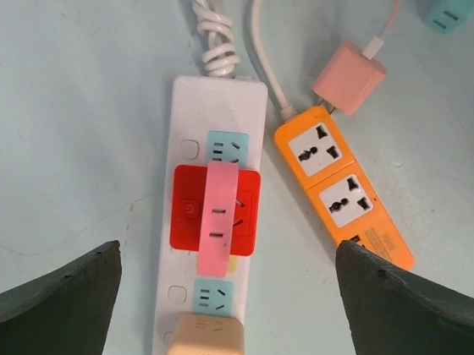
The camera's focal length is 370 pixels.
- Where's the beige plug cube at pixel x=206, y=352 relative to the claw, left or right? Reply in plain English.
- The beige plug cube at pixel x=206, y=352 lies to the gripper's left.
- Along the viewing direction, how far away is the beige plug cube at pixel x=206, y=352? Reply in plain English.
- From the viewpoint of this photo, the beige plug cube at pixel x=206, y=352 is 25.7cm away.
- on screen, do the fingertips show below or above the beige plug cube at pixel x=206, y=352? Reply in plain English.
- In the picture, the fingertips are above the beige plug cube at pixel x=206, y=352.
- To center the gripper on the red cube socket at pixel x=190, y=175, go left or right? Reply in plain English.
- To grasp the red cube socket at pixel x=190, y=175, the jaws have to slide left.
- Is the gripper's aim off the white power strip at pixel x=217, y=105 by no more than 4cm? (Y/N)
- N
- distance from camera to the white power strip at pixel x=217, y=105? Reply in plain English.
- In this image, the depth of the white power strip at pixel x=217, y=105 is roughly 29.9cm.
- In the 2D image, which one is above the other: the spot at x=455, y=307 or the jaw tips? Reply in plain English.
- In the 2D image, the jaw tips are above the spot at x=455, y=307.
